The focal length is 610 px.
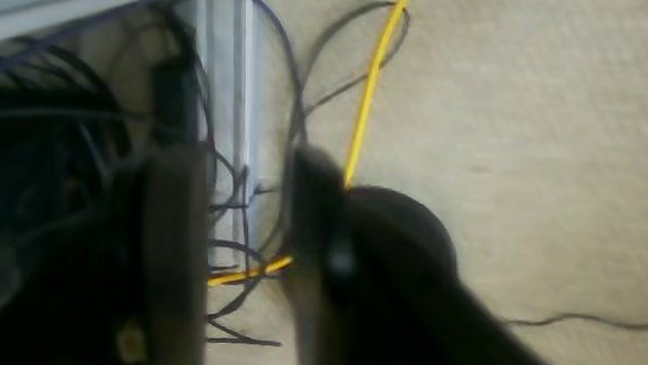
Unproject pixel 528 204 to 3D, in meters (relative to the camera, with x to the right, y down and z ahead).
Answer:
(0.226, 0.027, 0.718)

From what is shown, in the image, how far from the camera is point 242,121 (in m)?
0.69

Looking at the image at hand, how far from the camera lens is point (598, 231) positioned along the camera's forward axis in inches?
28.22

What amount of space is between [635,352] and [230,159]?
534mm

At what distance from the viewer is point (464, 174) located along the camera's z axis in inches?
28.16

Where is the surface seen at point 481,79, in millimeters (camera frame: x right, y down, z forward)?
(161, -107, 673)

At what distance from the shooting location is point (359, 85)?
694 mm

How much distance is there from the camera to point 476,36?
25.94 inches

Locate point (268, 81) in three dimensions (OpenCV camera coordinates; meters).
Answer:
(-0.066, -0.114, 0.698)

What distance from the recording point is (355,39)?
0.68m

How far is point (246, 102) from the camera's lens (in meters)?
0.69

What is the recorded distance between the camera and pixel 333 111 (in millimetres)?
707

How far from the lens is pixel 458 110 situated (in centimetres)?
69.0

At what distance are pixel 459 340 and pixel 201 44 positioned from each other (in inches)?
25.19
